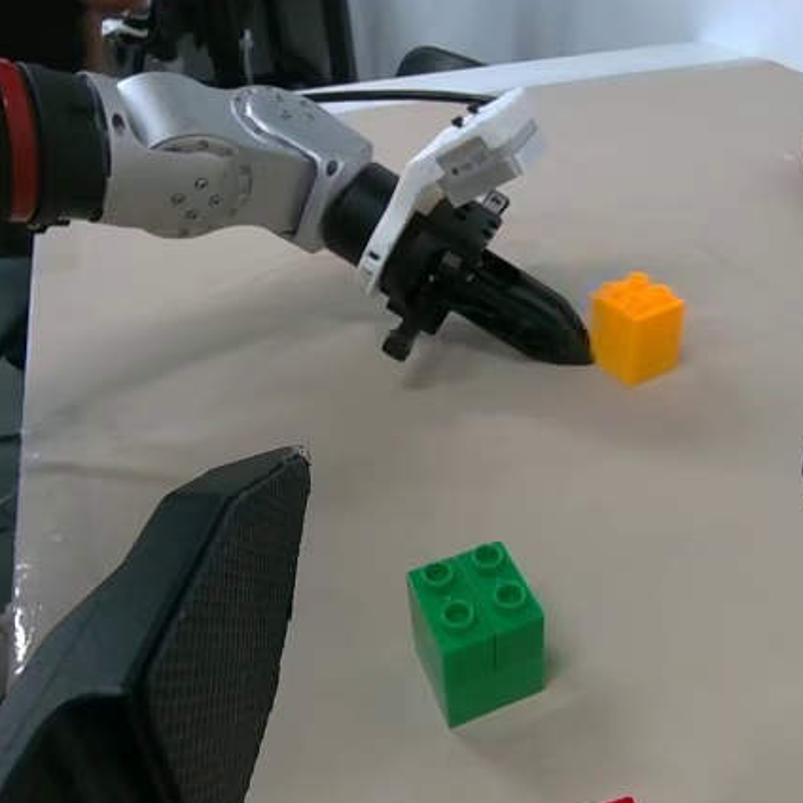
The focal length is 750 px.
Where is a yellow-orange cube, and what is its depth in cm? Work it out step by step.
Position in the image: (637, 319)
Edges: (632, 383), (640, 274)
Size in pixels = sqrt((640 - 632)^2 + (383 - 274)^2) = 109 px
Actual size ≈ 5.2 cm
Distance from the camera = focal length * actual size / size in pixels = 750 * 5.2 / 109 = 35.8 cm
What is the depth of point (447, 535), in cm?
26.4
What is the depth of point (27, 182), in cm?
27.2
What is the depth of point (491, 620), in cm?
19.8
